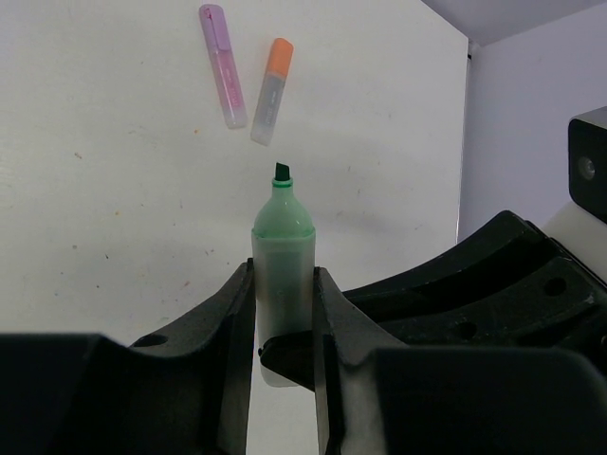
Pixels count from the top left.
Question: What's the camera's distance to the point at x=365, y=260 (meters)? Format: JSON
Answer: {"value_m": 0.528}

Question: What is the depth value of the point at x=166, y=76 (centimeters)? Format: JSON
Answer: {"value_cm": 34.6}

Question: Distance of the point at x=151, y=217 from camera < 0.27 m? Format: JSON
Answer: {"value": false}

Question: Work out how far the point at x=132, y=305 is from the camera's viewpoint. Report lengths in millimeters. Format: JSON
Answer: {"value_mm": 335}

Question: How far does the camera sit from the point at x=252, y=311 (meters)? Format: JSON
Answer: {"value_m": 0.122}

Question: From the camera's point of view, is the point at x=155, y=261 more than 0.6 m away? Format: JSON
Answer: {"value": false}

